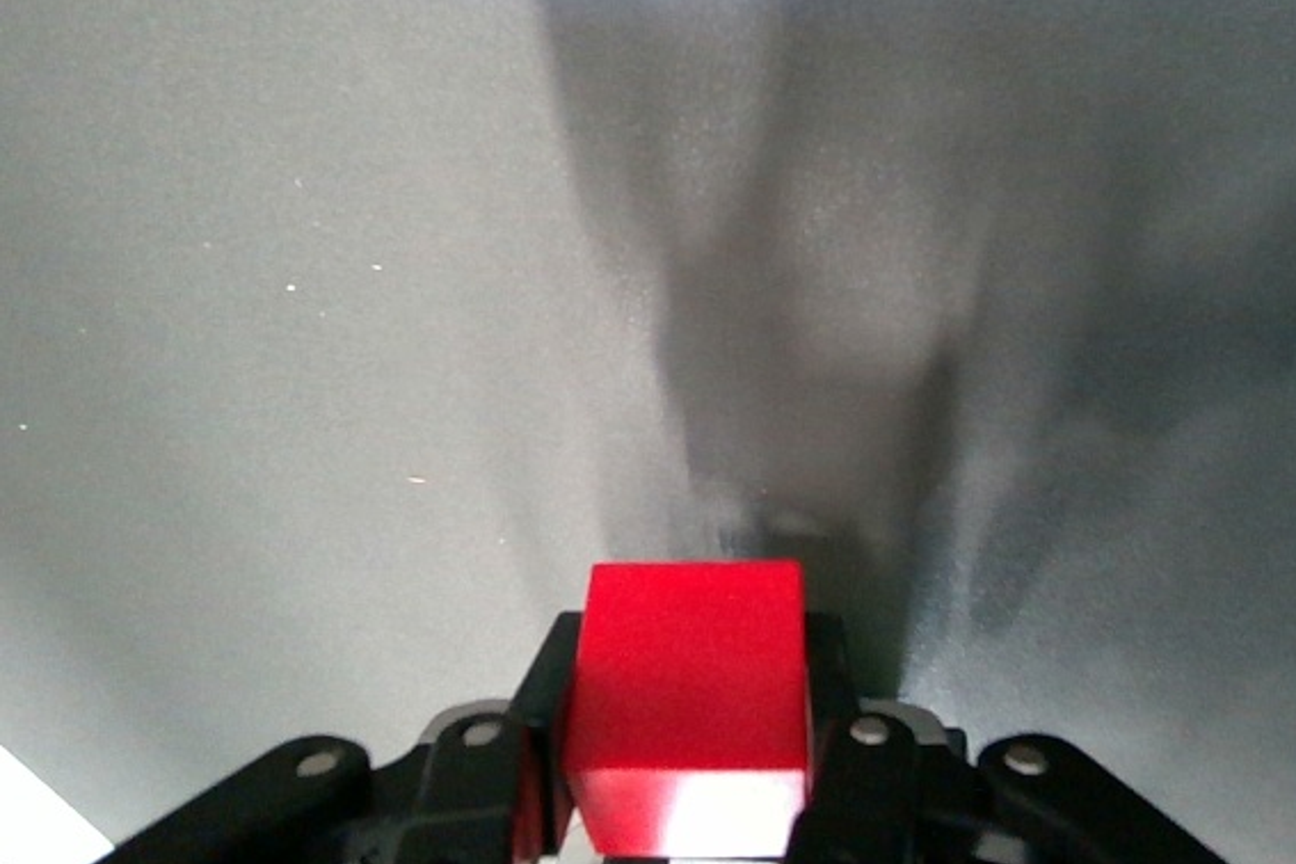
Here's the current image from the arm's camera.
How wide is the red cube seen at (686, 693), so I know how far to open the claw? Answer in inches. 1.4
